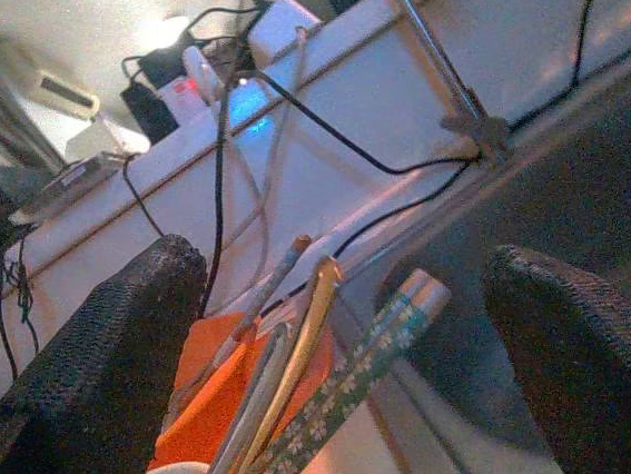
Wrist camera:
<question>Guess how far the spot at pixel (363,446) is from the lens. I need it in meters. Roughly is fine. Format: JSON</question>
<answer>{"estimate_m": 0.23}</answer>
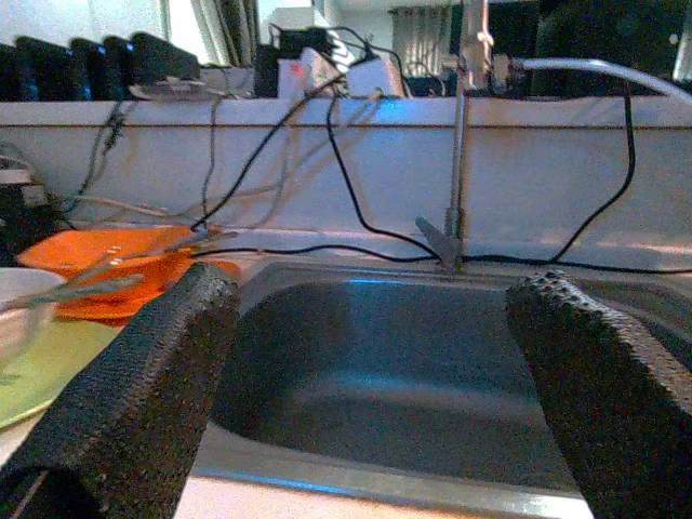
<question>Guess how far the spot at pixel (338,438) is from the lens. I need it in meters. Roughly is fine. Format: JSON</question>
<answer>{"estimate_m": 0.52}</answer>
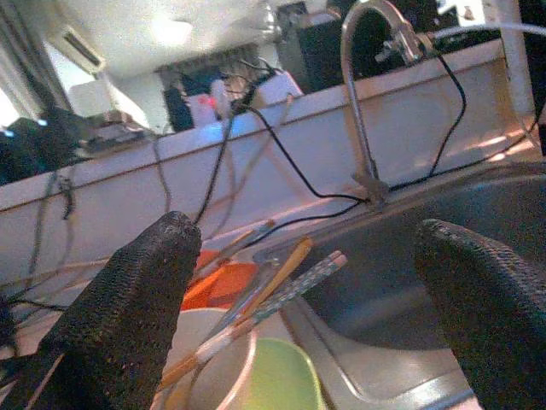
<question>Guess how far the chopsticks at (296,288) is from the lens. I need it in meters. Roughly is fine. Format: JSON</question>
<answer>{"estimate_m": 0.24}</answer>
